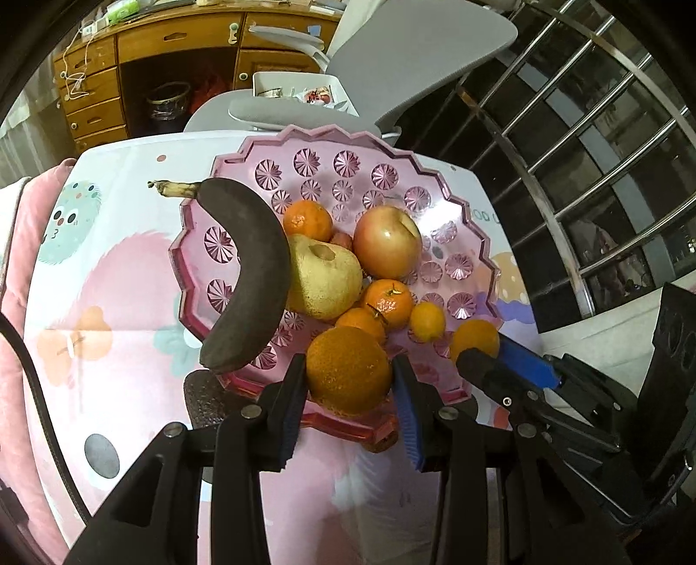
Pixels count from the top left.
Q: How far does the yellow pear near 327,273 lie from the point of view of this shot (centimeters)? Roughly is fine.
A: Approximately 17 cm.
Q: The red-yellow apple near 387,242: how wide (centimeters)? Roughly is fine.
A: About 6 cm across.
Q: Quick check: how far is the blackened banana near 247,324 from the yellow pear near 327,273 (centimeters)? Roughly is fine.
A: It's about 7 cm.
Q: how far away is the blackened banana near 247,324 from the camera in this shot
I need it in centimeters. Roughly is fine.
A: About 13 cm.
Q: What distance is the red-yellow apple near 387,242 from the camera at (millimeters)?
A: 210 mm from the camera.
